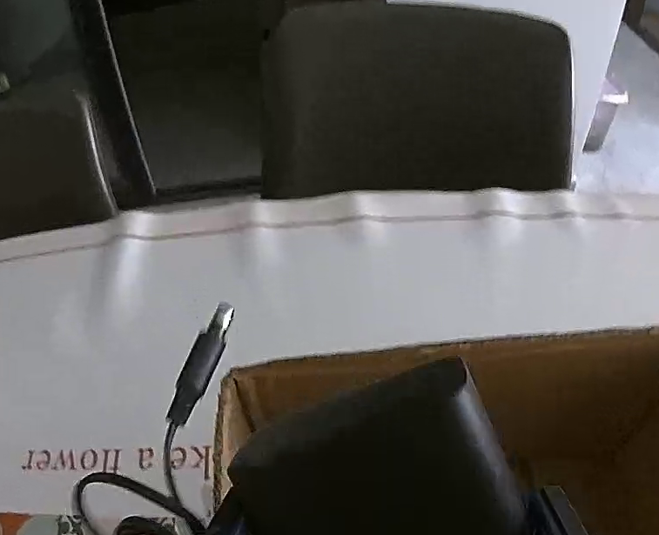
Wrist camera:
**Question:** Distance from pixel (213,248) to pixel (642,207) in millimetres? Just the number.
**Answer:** 436

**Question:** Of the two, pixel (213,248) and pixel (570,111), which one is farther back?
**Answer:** pixel (570,111)

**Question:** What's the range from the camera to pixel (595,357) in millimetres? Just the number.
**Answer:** 218

